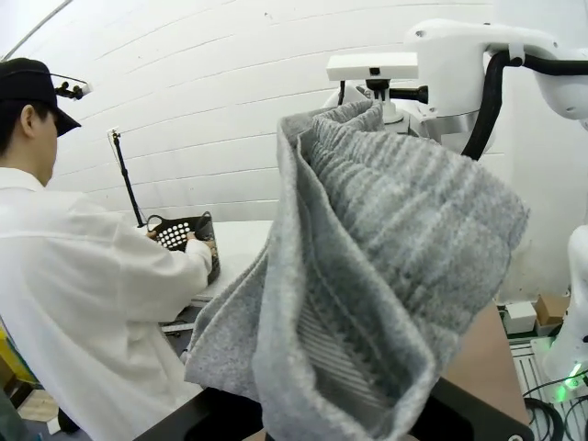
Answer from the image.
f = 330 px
[INFO] farthest of the spot at pixel (241, 25) and the spot at pixel (209, 186): the spot at pixel (209, 186)
[INFO] 3D dist the spot at pixel (209, 186) to the spot at pixel (231, 183): 0.5 feet
[INFO] 3D distance between the spot at pixel (542, 19) and the spot at pixel (190, 62): 6.5 feet
[INFO] the spot at pixel (542, 19) distance to camera: 3.7 feet
[INFO] est. distance the spot at pixel (184, 152) to the spot at pixel (241, 25): 2.7 feet
[INFO] farther item, the spot at pixel (190, 62) vs the spot at pixel (532, 13): the spot at pixel (190, 62)
